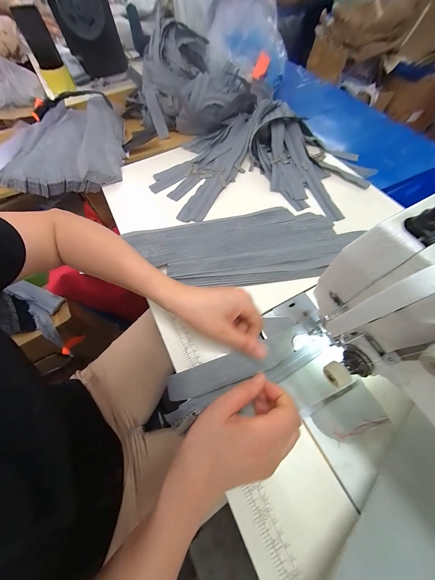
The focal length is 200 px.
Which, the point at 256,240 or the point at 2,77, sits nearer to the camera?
the point at 256,240

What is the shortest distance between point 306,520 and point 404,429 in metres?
0.151

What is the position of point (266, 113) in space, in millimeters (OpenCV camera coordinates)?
(124, -447, 502)

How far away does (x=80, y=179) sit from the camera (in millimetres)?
445

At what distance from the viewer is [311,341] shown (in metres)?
0.291

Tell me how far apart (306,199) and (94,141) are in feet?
1.756

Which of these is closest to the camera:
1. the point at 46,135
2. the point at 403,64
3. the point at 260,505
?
the point at 260,505

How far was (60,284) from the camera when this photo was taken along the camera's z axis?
55.7 centimetres

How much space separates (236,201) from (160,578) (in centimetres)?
52.9

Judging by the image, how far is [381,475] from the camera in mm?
225

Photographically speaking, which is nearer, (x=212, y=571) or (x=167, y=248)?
(x=167, y=248)

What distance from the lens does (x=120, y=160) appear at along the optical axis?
483mm

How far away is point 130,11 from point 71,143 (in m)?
0.821

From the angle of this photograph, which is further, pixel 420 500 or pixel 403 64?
pixel 403 64

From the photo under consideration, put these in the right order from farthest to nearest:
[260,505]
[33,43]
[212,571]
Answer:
1. [212,571]
2. [33,43]
3. [260,505]

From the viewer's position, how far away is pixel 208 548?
2.328 feet

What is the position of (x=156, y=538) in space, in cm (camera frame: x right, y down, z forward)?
(-5.7, 23.2, 18.5)

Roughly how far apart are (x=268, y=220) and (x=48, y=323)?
2.029 feet

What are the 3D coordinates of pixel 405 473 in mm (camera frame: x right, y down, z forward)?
(204, 200, 216)

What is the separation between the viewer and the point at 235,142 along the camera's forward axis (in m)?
0.503

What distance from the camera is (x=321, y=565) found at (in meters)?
0.195

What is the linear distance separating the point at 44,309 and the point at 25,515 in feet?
1.519

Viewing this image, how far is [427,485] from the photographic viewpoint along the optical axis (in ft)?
0.669
